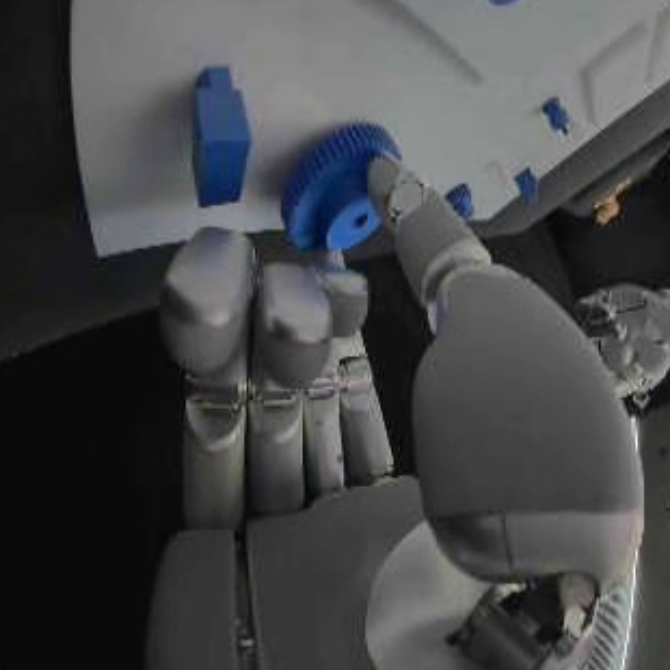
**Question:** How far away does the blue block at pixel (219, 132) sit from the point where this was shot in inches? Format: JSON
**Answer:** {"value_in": 2.3}

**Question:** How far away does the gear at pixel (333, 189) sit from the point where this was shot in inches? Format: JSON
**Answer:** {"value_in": 5.0}

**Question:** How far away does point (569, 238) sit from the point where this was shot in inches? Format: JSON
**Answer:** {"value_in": 79.2}

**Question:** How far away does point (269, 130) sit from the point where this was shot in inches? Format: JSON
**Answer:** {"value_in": 3.8}

